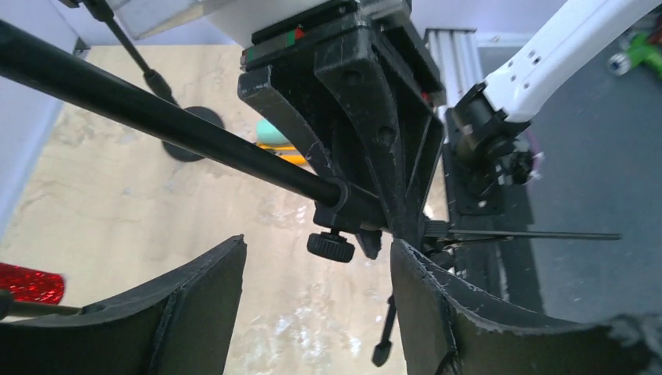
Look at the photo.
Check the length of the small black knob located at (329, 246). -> about 0.8 inches
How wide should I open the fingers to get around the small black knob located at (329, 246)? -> about 0.5 inches
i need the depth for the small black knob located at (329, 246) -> about 5.8 inches
